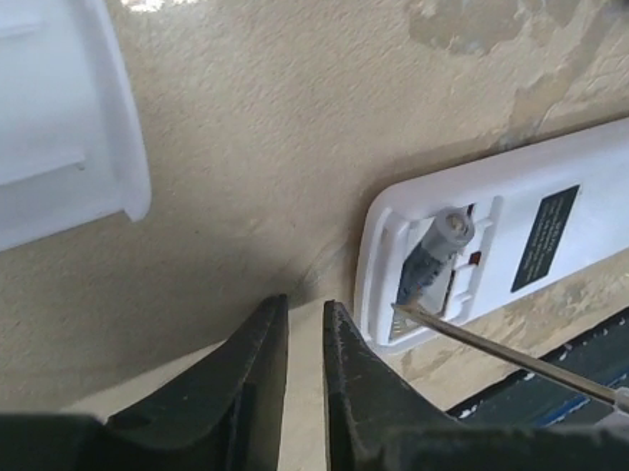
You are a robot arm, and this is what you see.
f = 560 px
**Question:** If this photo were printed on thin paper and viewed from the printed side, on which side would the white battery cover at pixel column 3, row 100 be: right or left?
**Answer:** Left

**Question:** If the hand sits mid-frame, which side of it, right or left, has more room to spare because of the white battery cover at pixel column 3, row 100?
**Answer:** Right

